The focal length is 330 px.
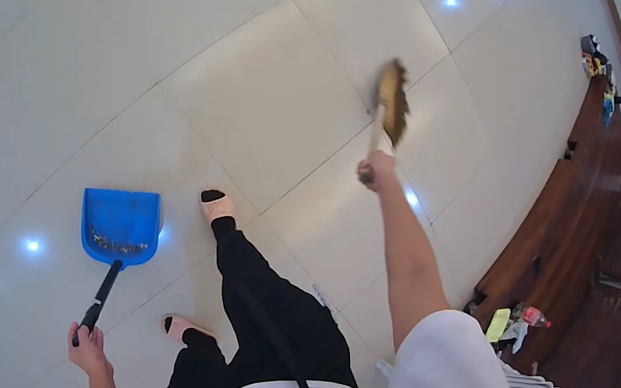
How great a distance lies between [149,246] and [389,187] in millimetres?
813

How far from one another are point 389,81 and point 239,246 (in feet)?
2.904

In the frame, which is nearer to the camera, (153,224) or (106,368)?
(106,368)

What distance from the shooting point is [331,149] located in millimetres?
1227

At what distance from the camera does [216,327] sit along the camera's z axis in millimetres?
1143

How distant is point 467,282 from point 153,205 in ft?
5.521

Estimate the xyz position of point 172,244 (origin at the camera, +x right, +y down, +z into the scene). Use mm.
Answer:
(-494, 191, 1093)

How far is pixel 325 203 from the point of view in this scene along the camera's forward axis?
4.192 ft

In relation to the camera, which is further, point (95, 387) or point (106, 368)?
point (106, 368)

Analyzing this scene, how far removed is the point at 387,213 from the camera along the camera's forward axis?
523 mm

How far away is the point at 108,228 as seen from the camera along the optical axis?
3.049 ft

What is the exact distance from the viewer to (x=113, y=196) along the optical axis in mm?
932

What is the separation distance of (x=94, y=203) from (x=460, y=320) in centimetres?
107.9

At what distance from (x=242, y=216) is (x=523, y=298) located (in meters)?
1.802

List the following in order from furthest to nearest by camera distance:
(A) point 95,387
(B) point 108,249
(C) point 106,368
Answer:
(B) point 108,249 > (C) point 106,368 > (A) point 95,387

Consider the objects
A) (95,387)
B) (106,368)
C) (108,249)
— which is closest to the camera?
(95,387)

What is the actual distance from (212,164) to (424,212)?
1003mm

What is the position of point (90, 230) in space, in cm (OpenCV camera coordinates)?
(-73.2, 13.6, 90.8)

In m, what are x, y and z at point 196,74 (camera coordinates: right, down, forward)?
(-0.393, -0.424, 1.040)

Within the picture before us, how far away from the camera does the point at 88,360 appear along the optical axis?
1.324 ft

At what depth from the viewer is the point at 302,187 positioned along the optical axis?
4.066 feet

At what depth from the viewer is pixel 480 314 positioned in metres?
1.678
